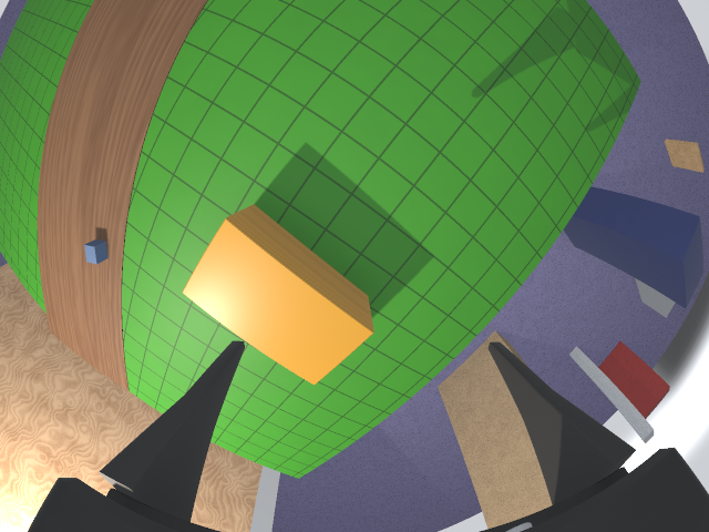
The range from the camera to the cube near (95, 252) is 0.219 metres.
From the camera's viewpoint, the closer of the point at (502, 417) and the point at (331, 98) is the point at (331, 98).
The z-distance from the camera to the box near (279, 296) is 0.196 metres.
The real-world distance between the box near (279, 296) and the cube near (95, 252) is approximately 0.247 metres.
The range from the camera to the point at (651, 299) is 1.247 metres.
